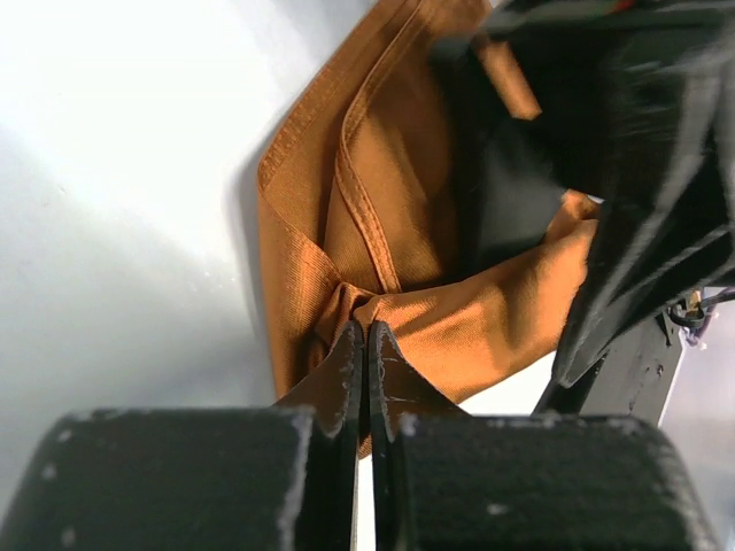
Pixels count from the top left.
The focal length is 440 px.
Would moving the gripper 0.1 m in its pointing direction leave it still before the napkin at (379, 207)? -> no
